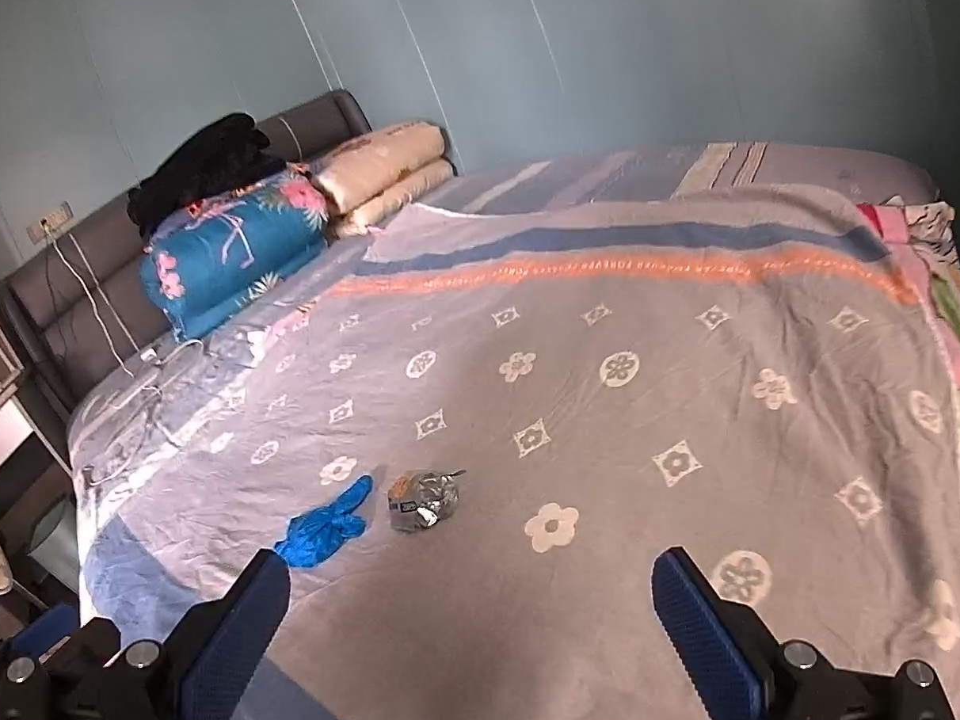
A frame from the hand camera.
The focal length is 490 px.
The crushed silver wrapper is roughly 63 millimetres across.
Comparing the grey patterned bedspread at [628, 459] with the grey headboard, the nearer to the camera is the grey patterned bedspread.
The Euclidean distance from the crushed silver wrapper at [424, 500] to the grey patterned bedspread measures 180 millimetres.
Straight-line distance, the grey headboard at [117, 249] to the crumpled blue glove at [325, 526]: 1754 millimetres.
